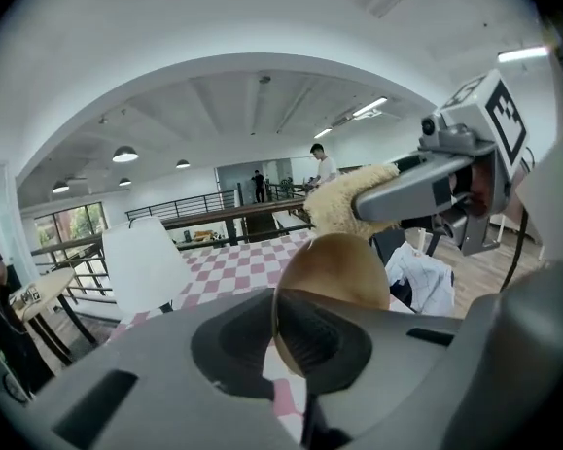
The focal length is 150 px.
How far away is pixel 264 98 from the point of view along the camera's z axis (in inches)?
134.79

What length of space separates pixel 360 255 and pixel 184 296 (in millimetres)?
663

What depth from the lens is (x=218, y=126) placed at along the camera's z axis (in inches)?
185.65

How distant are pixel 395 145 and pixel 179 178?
340.36 inches

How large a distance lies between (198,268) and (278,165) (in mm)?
6622

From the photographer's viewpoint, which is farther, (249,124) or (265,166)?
(265,166)

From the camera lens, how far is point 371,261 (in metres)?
0.133

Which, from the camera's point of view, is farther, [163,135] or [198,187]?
[198,187]

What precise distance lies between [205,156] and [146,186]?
10.085 feet

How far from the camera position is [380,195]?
9.3 centimetres

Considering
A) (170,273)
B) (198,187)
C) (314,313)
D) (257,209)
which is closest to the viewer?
(314,313)

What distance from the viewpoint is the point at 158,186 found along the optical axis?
16.985 feet

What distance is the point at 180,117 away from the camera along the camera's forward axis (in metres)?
3.224

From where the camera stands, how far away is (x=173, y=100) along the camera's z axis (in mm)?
2413

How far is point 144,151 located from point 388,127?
9795 millimetres

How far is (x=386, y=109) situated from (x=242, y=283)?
212.47 inches

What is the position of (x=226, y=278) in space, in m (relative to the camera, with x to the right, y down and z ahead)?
(-0.254, 0.250, 0.635)

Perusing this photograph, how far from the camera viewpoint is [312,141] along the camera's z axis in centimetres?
650.2

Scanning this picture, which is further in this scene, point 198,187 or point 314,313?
point 198,187

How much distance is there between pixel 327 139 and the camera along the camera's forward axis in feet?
21.823

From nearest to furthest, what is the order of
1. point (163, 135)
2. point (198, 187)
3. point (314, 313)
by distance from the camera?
1. point (314, 313)
2. point (163, 135)
3. point (198, 187)

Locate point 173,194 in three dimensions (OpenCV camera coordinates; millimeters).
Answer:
(-4834, -1312, 5565)

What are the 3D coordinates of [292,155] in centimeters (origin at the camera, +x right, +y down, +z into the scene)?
(52.7, -326.6, 651.7)
